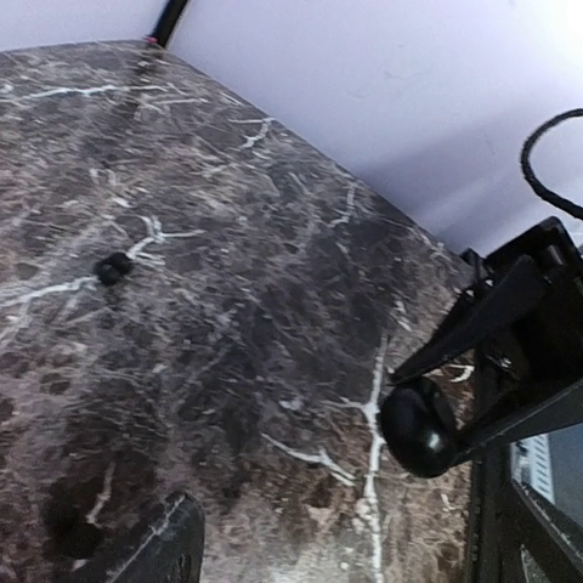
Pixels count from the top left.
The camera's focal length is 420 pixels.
Fingertips to the black earbud seen at (418, 424): how far?
A. 18.6 centimeters
B. 6.4 centimeters
C. 10.9 centimeters
D. 3.7 centimeters
B

